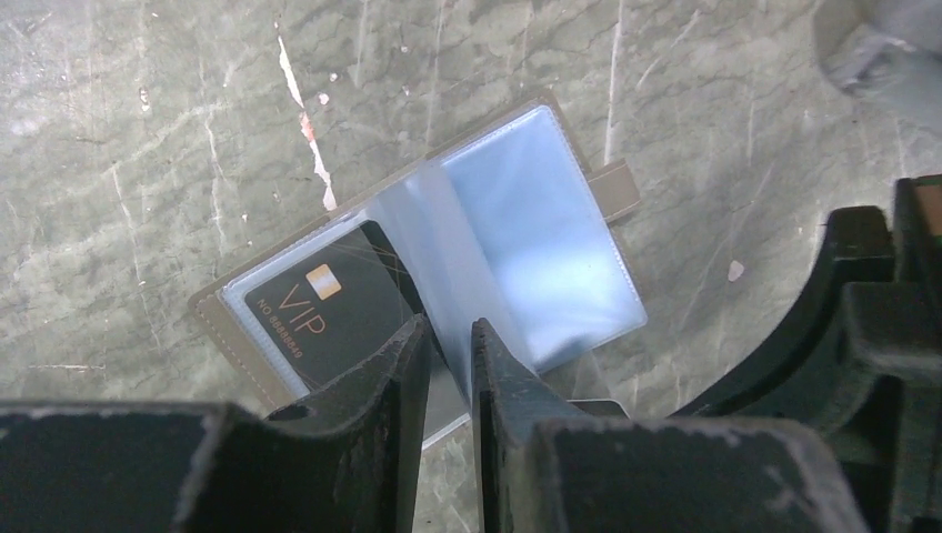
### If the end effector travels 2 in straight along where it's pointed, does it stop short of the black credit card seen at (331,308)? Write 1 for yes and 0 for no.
0

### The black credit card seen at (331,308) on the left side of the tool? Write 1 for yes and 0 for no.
1

